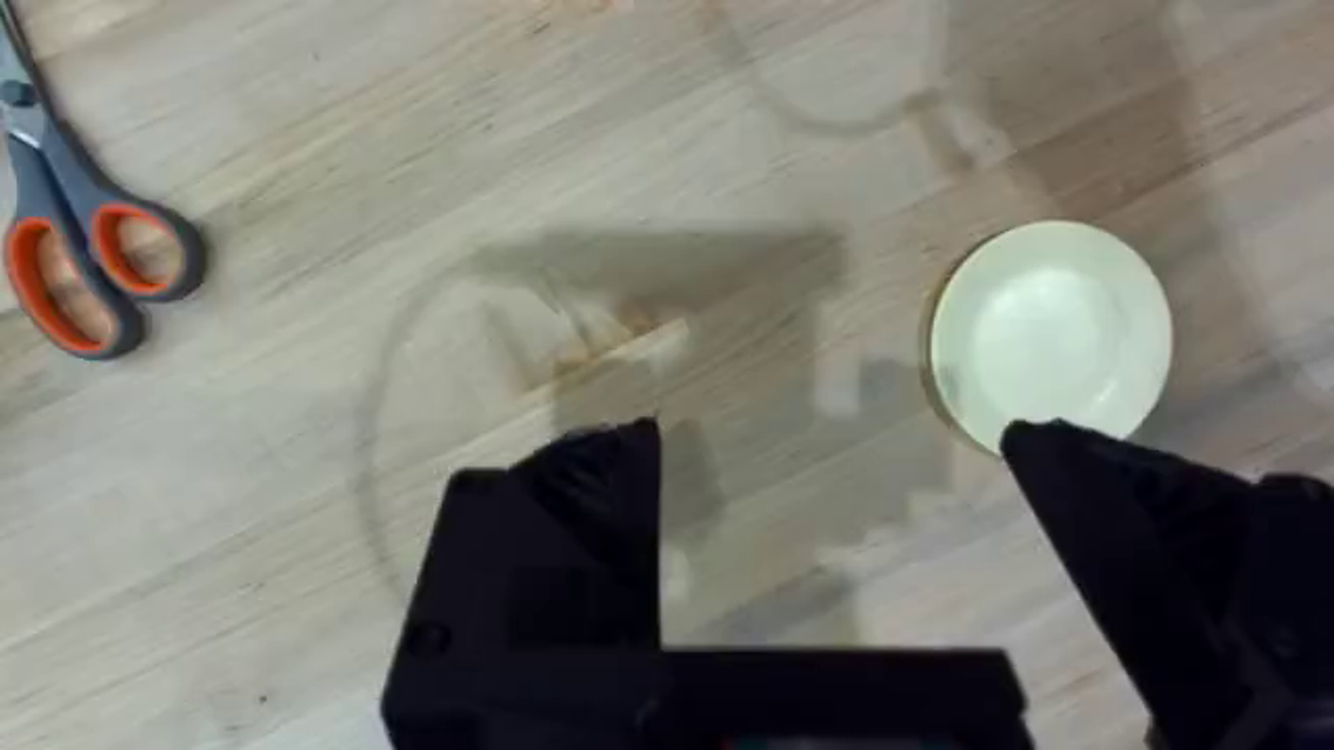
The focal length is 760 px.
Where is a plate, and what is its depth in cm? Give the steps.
Pixel: (1049, 344)
Endpoints: (929, 346), (1169, 319)
Apparent size = sqrt((1169 - 929)^2 + (346 - 319)^2) = 242 px
Actual size: about 11.3 cm
Distance from the camera = focal length * actual size / apparent size = 760 * 11.3 / 242 = 35.5 cm
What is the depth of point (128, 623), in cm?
35.9
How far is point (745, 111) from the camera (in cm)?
35.3
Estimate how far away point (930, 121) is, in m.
0.36
